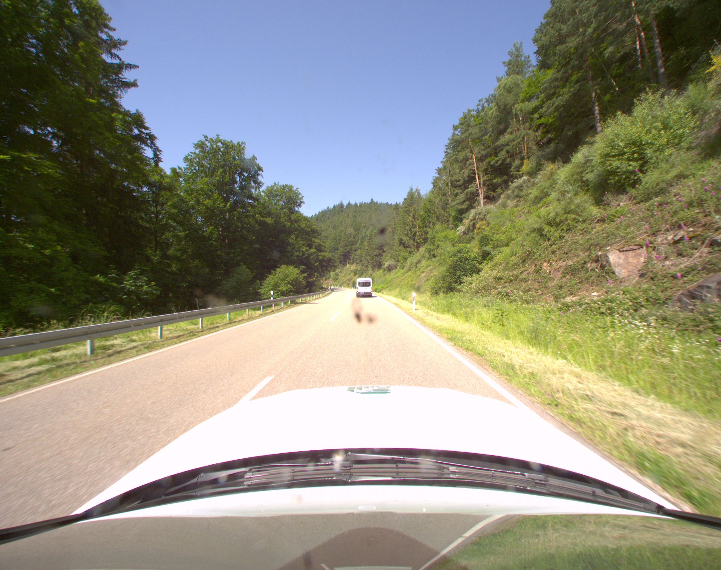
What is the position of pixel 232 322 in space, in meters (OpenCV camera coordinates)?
(-5.86, 1.70, 11.89)

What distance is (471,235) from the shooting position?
3552 centimetres

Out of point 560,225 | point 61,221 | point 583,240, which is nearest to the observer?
point 583,240

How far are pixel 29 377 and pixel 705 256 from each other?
15499 mm

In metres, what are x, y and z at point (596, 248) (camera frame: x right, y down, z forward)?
(9.49, -1.42, 11.07)

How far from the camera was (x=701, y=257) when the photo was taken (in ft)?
24.0

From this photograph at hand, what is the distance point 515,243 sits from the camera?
17.0 metres

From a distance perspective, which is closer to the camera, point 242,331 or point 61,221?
point 242,331

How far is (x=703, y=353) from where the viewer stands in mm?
4689

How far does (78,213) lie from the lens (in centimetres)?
1711

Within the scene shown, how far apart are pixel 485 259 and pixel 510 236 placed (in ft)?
10.5

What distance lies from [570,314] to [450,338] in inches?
135

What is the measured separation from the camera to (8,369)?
4.87 meters

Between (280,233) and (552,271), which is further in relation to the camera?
(280,233)

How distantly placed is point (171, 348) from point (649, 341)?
10.8 meters

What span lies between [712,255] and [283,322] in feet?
44.8

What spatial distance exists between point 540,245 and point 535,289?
3.60m

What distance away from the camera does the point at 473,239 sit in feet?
117

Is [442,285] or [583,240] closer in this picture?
[583,240]

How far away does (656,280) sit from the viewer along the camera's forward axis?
26.2 ft

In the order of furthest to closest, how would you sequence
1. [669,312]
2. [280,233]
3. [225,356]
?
1. [280,233]
2. [669,312]
3. [225,356]

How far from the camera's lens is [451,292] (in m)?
19.7

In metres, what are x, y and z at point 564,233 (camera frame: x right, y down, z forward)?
(10.38, -2.54, 14.08)
